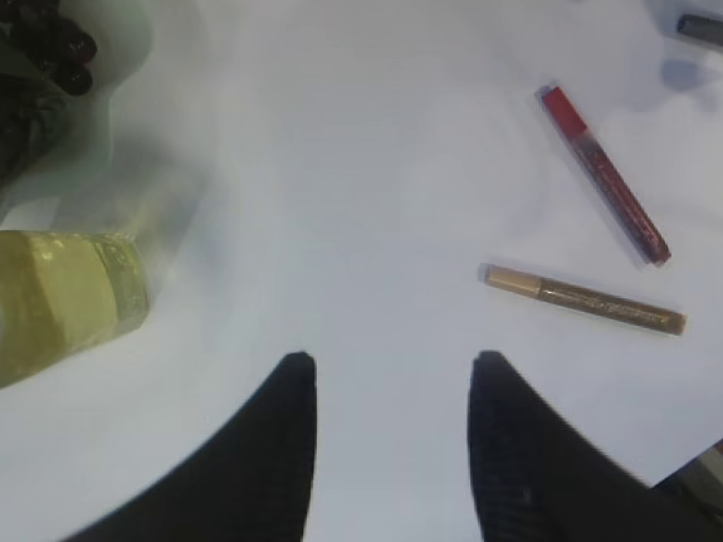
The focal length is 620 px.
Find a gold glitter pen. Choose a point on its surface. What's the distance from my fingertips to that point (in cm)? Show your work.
Where the fingertips would meet: pixel (394, 395), depth ≈ 12.0 cm
Gold glitter pen: pixel (551, 291), depth ≈ 38.2 cm
Ahead = object depth - fingertip depth = 38.2 - 12.0 = 26.2 cm
Right of the fingertips ≈ 10.1 cm
Down from the fingertips ≈ 0.5 cm
Distance = √(ahead² + right² + down²) = √(26.2² + 10.1² + 0.5²) = 28.1 cm
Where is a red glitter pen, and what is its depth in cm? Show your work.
Position in the image: (626, 208)
Edge pixels: (547, 90), (663, 262)
Size in pixels = √((663 - 547)² + (262 - 90)²) = 207 px
Real size ≈ 12.9 cm
Distance = focal length · real size / size in pixels = 620 · 12.9 / 207 = 38.6 cm
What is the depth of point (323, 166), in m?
0.382
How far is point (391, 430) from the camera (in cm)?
38.2
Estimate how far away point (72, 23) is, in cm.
35.0
